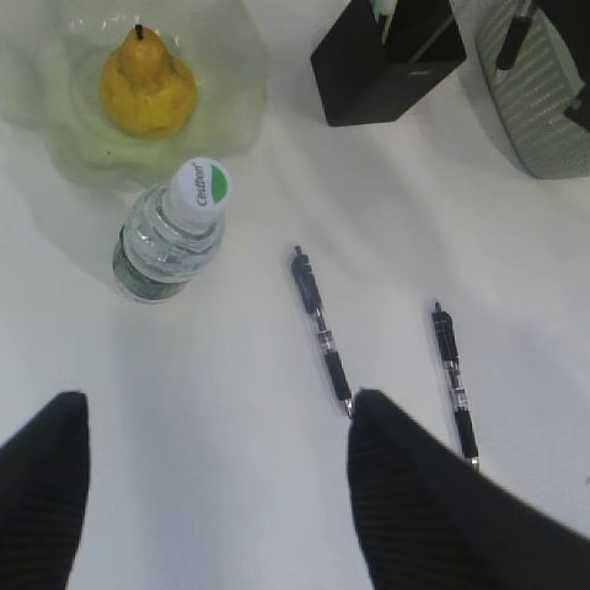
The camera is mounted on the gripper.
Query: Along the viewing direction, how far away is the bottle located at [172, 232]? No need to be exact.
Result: Roughly 13 inches.
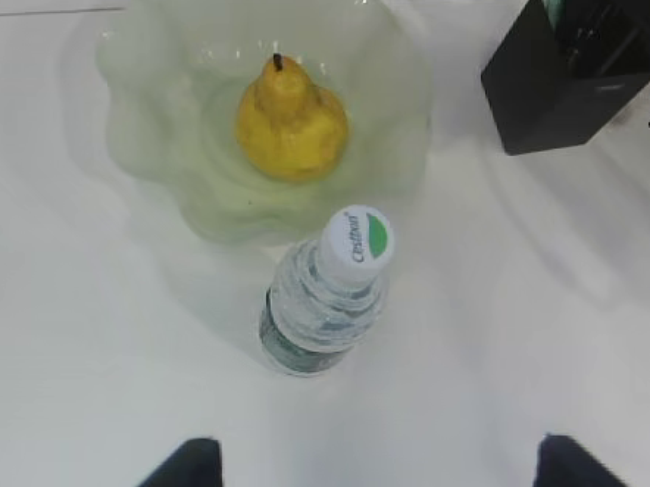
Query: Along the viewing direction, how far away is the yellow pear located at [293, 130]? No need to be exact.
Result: Roughly 18 inches.
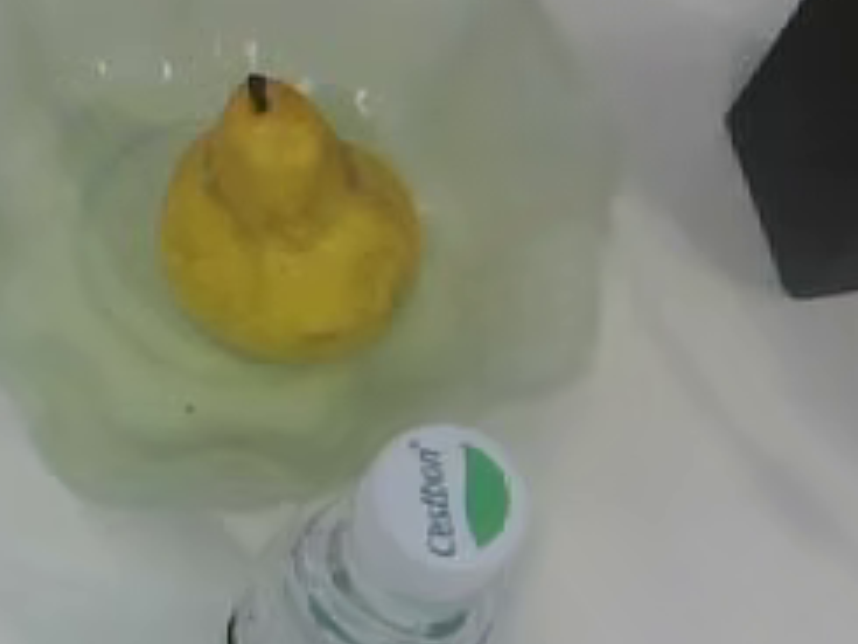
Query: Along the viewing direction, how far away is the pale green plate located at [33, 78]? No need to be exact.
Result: Roughly 20 inches.
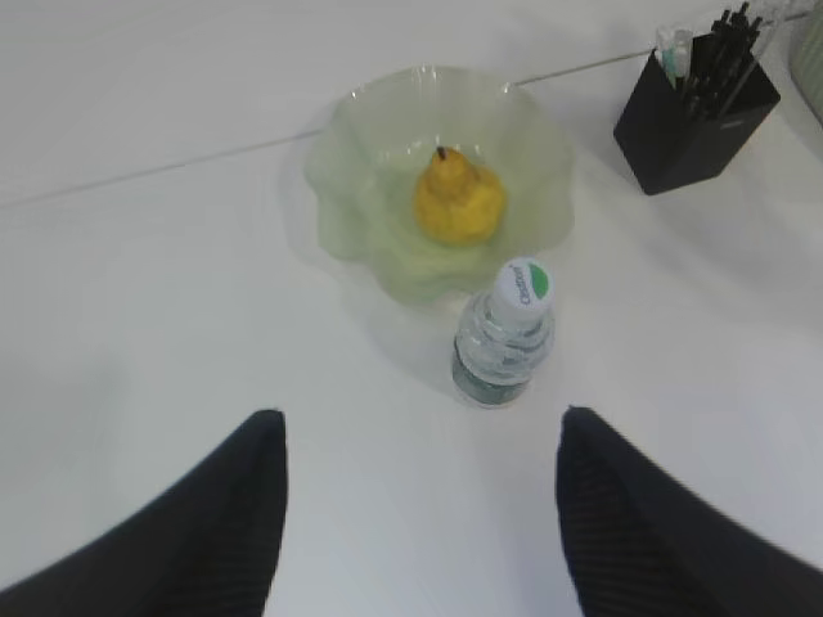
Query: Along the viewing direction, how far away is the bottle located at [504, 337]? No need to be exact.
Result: Roughly 14 inches.
